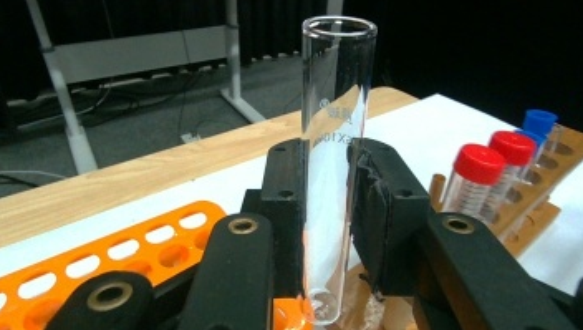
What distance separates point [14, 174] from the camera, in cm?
Roughly 133.6 cm from the viewpoint.

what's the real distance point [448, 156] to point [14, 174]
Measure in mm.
roughly 1525 mm

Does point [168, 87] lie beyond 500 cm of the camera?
no

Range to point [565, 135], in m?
I'd estimate 0.284 m.

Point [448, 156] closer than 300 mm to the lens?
no

